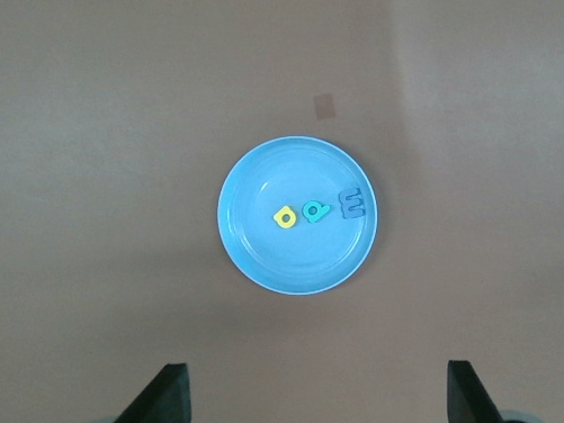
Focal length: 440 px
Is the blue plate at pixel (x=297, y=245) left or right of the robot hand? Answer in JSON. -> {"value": "left"}
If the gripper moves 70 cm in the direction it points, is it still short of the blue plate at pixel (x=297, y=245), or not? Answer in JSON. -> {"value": false}
